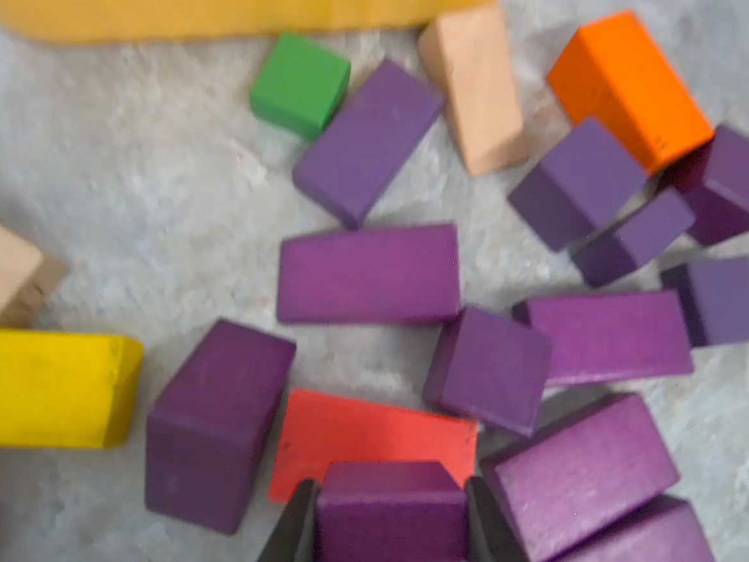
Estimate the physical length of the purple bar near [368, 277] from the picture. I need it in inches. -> Approx. 2.4 inches.
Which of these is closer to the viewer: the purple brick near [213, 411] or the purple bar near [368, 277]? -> The purple brick.
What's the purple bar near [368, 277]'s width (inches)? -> Approx. 1.2 inches.
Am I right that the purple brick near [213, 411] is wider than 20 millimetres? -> Yes.
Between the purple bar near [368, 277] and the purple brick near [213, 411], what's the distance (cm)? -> Approx. 5.8 centimetres.
